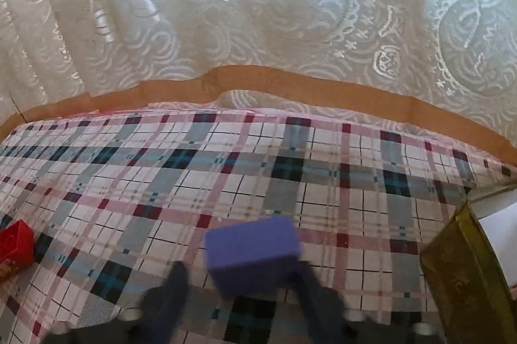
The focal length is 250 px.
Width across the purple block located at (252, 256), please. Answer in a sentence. The true width of the purple block located at (252, 256) is 4 cm.
